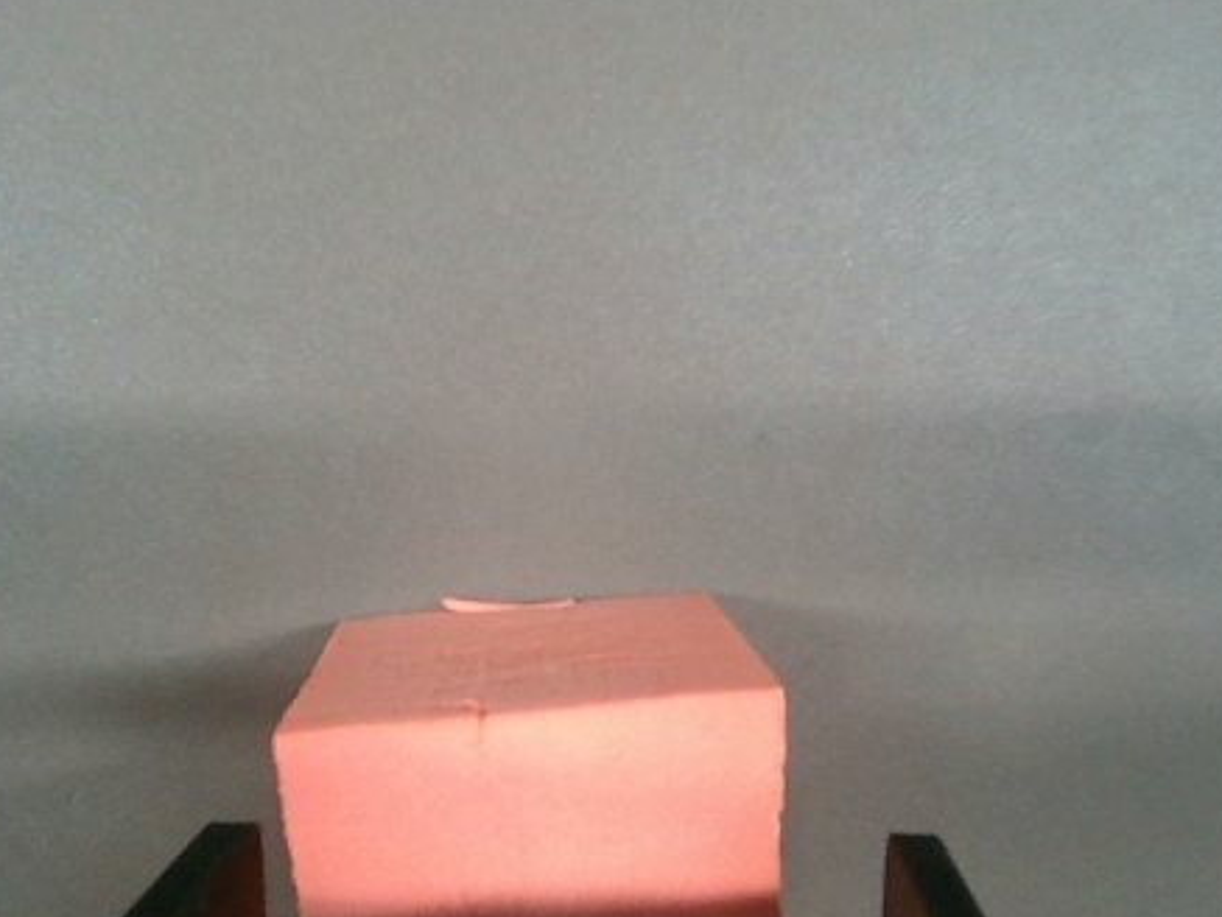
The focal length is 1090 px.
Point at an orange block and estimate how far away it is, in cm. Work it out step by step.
Position in the image: (538, 854)
Opposite edges: (291, 879), (781, 868)
Span in the image = √((781 - 291)² + (879 - 868)²) = 490 px
Physical span ≈ 5.7 cm
Depth = focal length × physical span / span in the image = 1090 × 5.7 / 490 = 12.7 cm
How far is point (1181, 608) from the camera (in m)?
0.197
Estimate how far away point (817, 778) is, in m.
0.191
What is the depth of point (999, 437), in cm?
18.9
